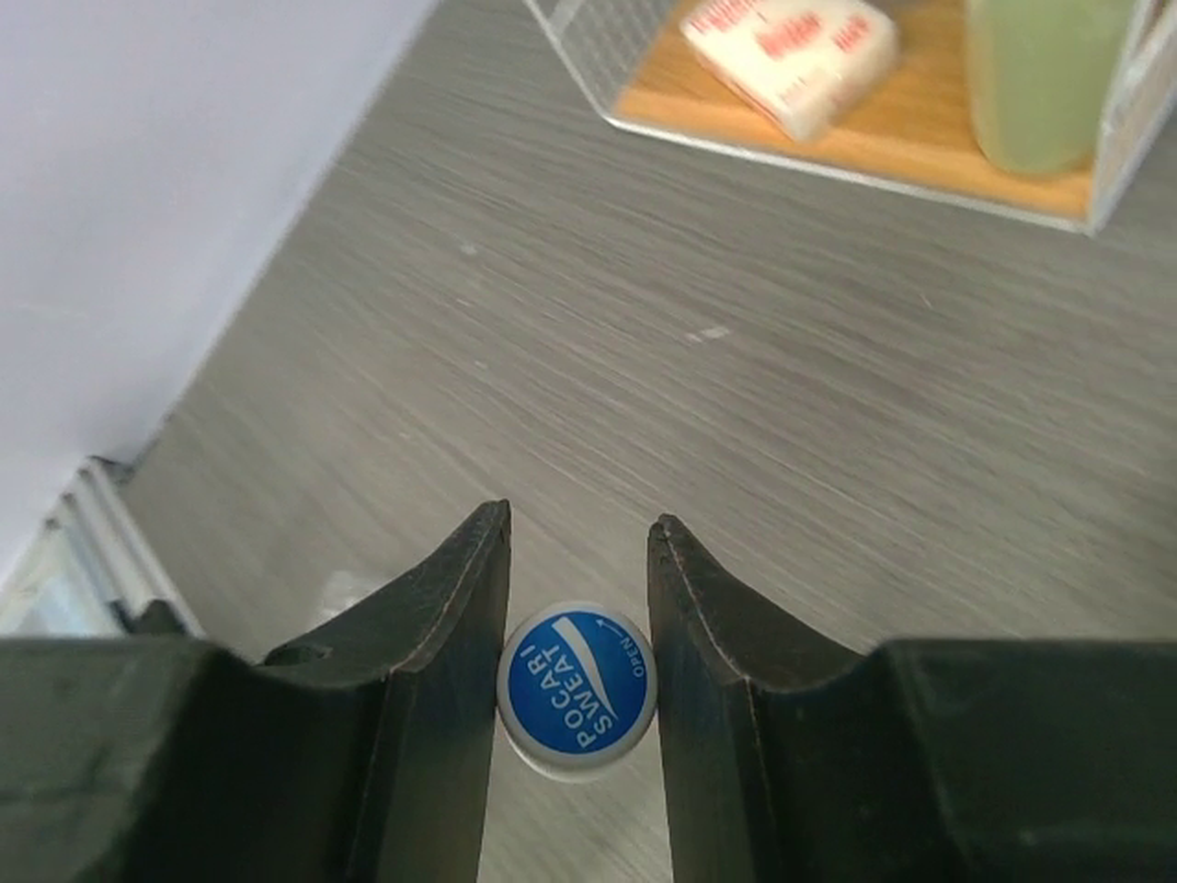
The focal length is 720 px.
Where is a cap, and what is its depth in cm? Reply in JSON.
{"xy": [578, 681], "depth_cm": 12.2}
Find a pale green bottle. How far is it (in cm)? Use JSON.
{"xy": [1043, 56], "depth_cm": 27.0}
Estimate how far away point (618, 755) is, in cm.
11.8
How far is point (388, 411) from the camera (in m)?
0.511
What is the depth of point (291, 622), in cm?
49.8
